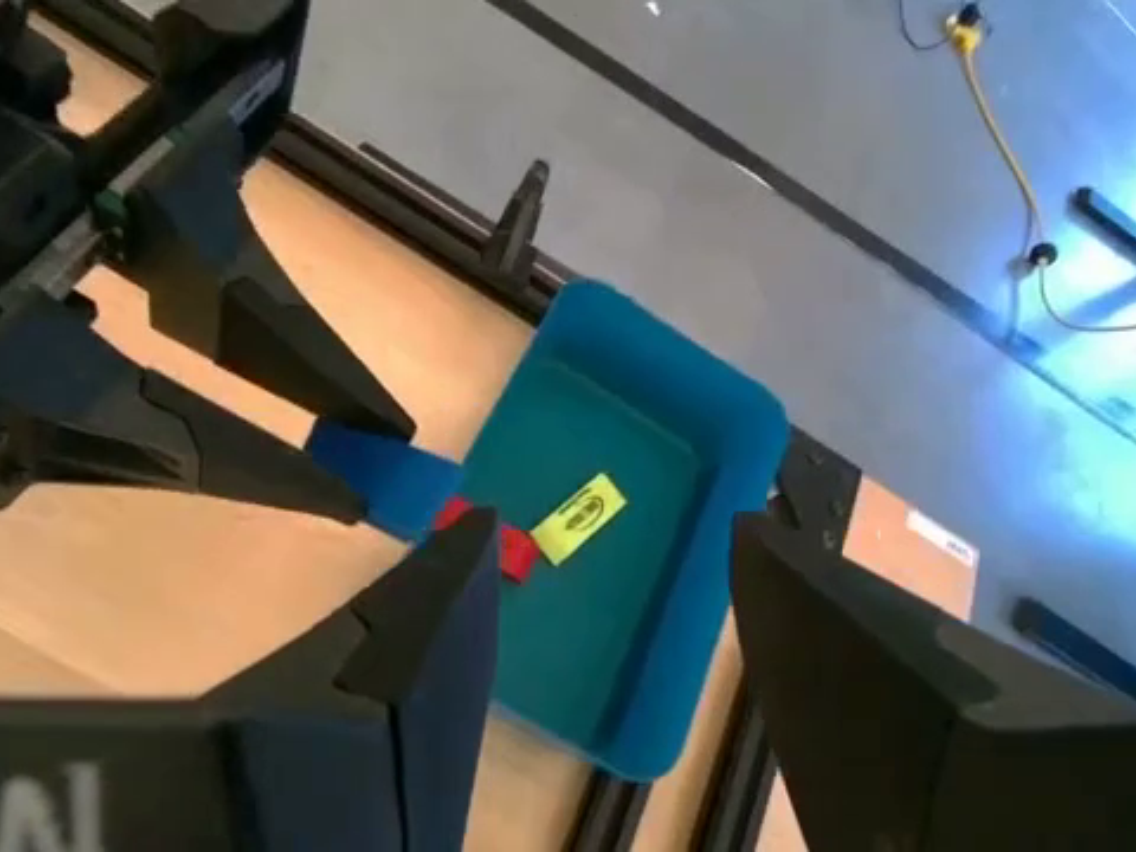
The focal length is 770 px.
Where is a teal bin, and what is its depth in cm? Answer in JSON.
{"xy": [625, 405], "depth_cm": 41.1}
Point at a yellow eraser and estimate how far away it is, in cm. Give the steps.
Location: (595, 505)
Edge pixels: (541, 551), (614, 487)
Size in pixels = √((614 − 541)² + (551 − 487)²) = 97 px
Actual size ≈ 5.0 cm
Depth = focal length × actual size / size in pixels = 770 × 5.0 / 97 = 39.7 cm
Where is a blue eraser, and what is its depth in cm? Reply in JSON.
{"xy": [405, 481], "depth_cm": 17.2}
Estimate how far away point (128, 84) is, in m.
0.375
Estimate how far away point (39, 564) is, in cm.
29.2
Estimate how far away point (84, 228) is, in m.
0.160
